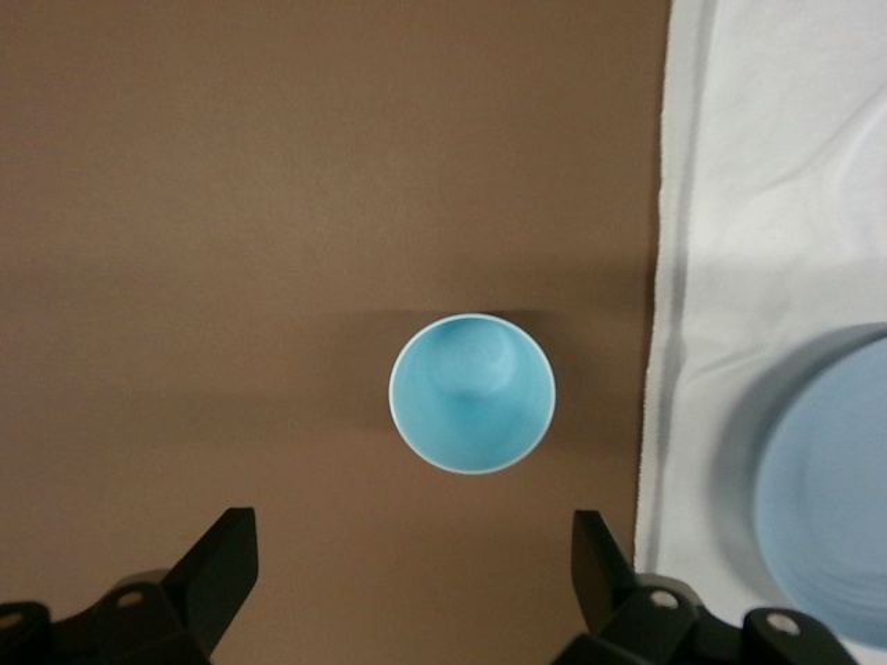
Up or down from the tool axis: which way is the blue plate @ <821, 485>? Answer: down
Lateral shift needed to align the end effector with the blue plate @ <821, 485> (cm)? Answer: 23.5 centimetres right
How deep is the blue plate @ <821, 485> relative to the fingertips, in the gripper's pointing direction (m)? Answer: around 0.155 metres
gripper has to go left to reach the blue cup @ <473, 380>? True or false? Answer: false
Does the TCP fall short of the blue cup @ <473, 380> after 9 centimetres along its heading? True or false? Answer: true
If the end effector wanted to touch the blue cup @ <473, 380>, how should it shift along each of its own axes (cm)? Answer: 2.5 centimetres right; 2.2 centimetres up; 16.6 centimetres forward
